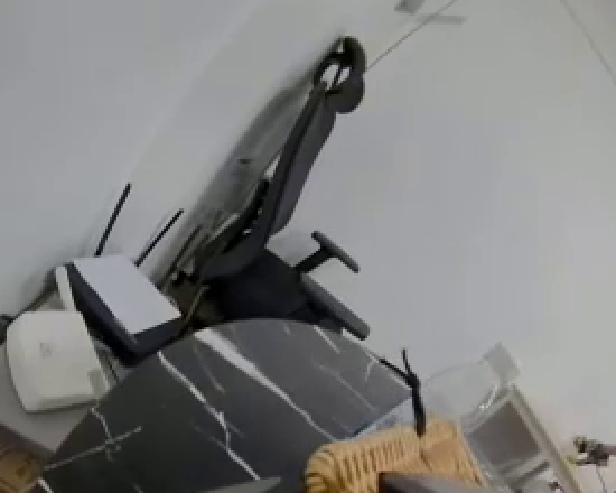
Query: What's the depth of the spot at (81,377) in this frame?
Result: 18.1 inches or so.
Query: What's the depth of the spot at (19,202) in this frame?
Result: 15.6 inches or so.
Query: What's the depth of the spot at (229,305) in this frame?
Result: 39.9 inches or so.
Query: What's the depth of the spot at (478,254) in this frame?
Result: 56.4 inches or so.
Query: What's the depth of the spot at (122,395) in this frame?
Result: 7.0 inches or so.
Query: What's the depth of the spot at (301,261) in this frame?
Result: 57.6 inches or so.
